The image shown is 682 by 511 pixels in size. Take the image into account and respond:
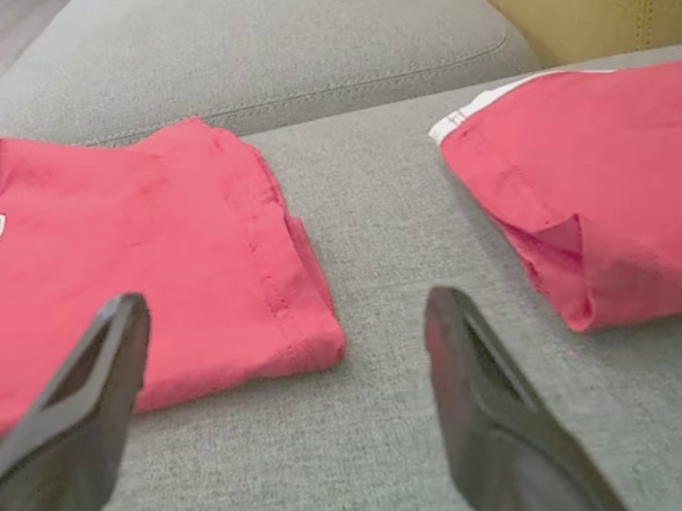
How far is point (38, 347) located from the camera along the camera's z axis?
0.236 meters

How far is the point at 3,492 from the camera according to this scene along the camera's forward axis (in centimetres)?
7.0

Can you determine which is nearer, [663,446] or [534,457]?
[534,457]

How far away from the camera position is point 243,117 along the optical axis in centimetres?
56.4

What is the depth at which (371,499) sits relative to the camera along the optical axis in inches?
7.04

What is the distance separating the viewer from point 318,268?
257mm

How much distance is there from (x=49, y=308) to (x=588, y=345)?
7.68 inches

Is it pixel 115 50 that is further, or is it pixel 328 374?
pixel 115 50

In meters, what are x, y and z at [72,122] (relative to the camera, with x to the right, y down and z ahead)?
(-0.232, -0.115, 0.575)

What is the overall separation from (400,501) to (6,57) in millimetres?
2458

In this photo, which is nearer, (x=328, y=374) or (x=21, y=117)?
(x=328, y=374)

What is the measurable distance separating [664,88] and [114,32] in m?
0.599

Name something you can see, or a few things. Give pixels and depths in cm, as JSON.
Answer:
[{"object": "jersey", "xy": [81, 272], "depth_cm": 28.1}, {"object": "cushion", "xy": [666, 445], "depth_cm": 18.3}]

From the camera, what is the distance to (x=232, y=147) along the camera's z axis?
376 mm

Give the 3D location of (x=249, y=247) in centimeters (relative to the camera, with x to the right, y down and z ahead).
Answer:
(-3.6, -0.3, 26.5)

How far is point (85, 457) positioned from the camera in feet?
0.259

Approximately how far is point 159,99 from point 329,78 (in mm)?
147

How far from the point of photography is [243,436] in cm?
19.9
